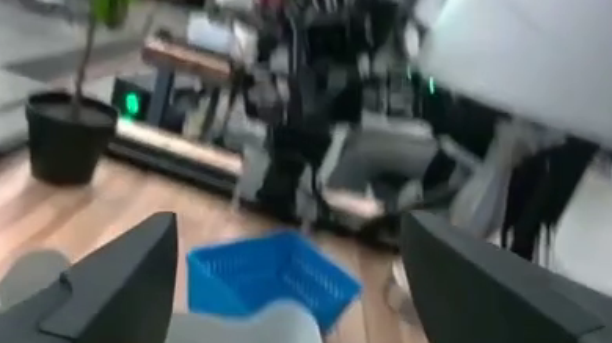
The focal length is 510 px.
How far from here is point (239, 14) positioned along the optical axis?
7.136ft

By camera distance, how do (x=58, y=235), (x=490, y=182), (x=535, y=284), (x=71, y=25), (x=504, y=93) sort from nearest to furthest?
(x=535, y=284) < (x=504, y=93) < (x=58, y=235) < (x=490, y=182) < (x=71, y=25)

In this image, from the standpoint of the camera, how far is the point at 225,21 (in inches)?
78.99

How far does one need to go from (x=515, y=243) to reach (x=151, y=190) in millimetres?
537

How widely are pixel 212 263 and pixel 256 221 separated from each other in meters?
0.258

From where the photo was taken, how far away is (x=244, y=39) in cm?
199.3

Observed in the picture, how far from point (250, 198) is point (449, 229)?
66.4 cm

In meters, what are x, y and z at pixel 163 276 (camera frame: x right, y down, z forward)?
(-0.025, 0.019, 0.089)

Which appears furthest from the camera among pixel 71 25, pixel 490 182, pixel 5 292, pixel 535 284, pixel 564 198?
pixel 71 25

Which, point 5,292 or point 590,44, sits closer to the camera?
point 5,292

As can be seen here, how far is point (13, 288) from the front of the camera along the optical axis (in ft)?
0.962

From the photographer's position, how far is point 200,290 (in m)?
0.452

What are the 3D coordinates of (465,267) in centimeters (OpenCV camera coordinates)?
(2.5, 1.5, 8.5)

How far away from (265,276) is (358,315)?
14.5 centimetres

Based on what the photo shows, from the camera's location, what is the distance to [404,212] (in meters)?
0.771

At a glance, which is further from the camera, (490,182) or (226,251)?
(490,182)

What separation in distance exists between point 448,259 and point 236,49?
6.391ft

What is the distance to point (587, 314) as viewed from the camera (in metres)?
0.068

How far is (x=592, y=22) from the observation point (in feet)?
1.490

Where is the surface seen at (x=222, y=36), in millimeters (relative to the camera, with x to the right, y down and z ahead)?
(-331, -529, 1947)

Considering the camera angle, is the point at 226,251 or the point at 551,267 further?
the point at 551,267

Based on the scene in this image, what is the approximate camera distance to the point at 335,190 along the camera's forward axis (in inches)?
32.18

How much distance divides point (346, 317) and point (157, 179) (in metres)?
0.353
